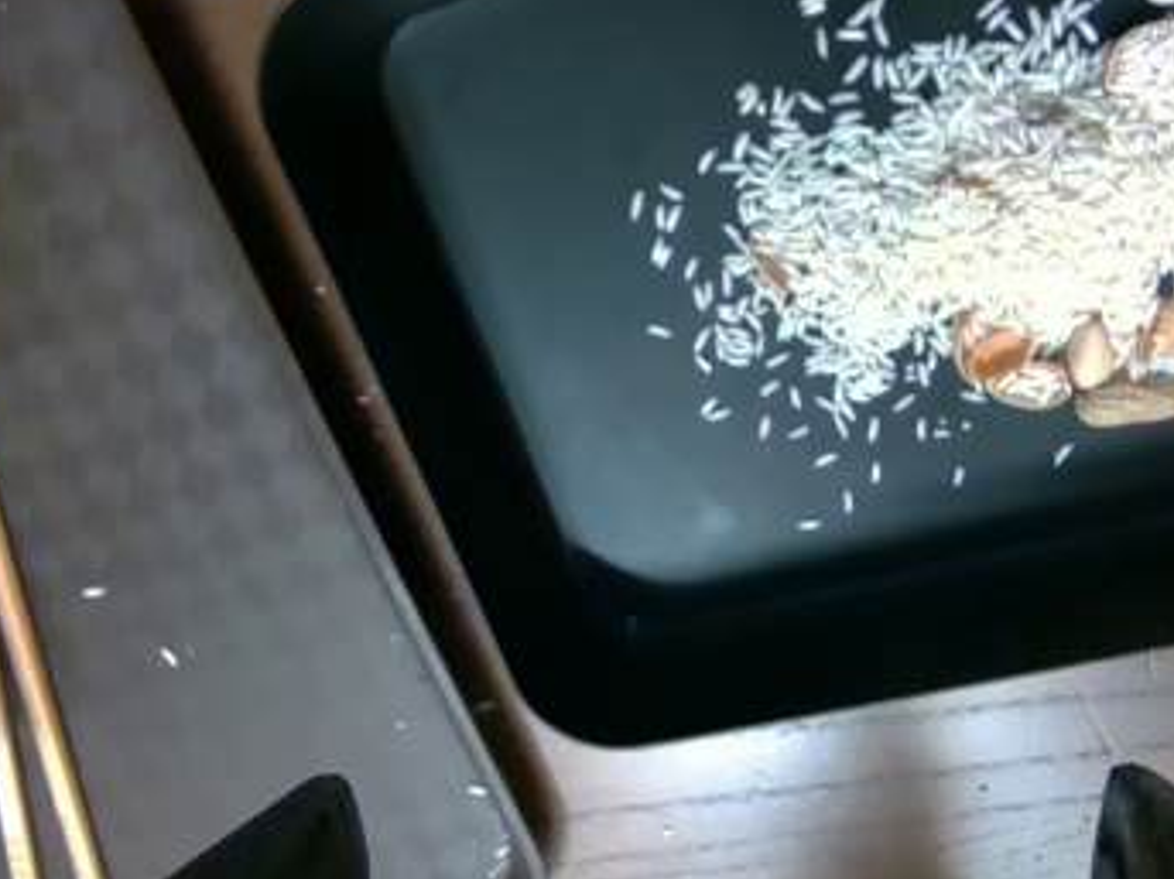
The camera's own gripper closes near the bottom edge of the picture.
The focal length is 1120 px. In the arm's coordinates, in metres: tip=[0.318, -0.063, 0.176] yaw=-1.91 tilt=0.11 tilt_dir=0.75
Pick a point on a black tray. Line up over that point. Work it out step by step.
Black tray: at (501, 73)
Where the gripper would land: (789, 320)
Offset right in the picture ≈ -0.066 m
Offset up in the picture ≈ 0.056 m
Picture right, in the arm's axes = (cos(yaw), sin(yaw)) = (cos(-1.91), sin(-1.91)) = (-0.333, -0.943)
Picture up, in the arm's axes = (-sin(yaw), cos(yaw)) = (0.943, -0.333)
Move = offset right × picture right + offset up × picture up = -0.066 × (-0.333, -0.943) + 0.056 × (0.943, -0.333) = (0.075, 0.044) m
Target = tip + move = (0.318, -0.063) + (0.075, 0.044) = (0.393, -0.019) m
Length of the move = √(0.075² + 0.044²) = 0.087 m
Lined up before the move (within 0.02 m)? 0.087 ≥ 0.02, so no
